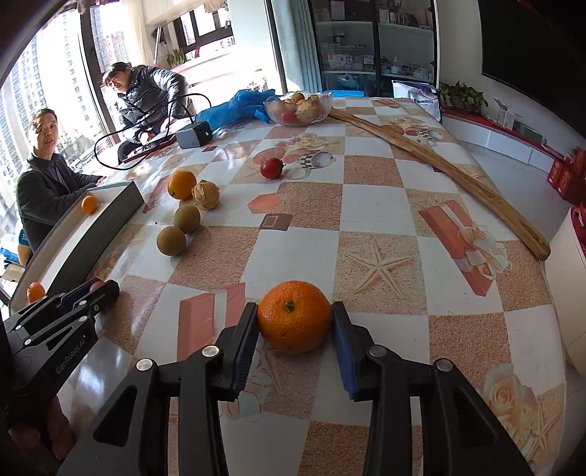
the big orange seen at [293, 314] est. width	1.4 in.
